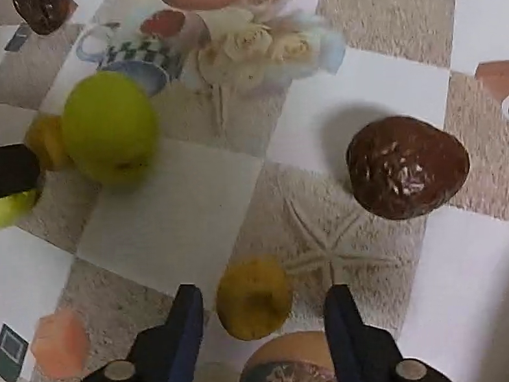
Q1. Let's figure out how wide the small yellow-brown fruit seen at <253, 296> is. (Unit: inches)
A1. 1.0 in.

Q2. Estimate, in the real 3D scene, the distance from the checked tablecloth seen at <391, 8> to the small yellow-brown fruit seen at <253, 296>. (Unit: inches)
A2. 5.8 in.

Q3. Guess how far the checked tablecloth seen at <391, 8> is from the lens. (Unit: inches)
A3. 6.7 in.

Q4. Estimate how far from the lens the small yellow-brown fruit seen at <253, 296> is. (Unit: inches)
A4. 4.7 in.

